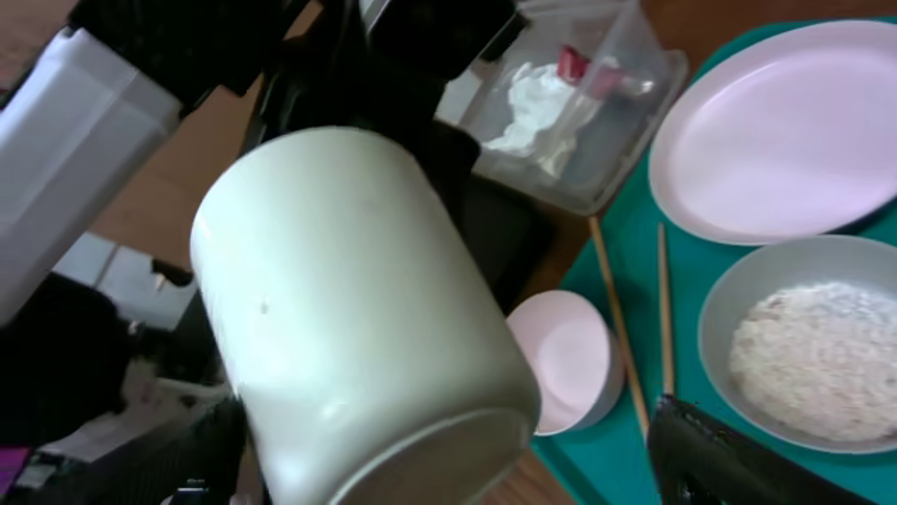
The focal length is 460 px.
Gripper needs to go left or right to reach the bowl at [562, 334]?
right
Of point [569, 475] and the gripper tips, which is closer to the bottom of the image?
point [569, 475]
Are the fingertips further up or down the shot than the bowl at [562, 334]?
down
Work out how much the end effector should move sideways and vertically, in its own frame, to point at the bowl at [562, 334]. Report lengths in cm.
right by 10.5 cm, then down by 16.9 cm
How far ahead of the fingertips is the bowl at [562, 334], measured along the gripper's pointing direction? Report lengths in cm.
27.2 cm
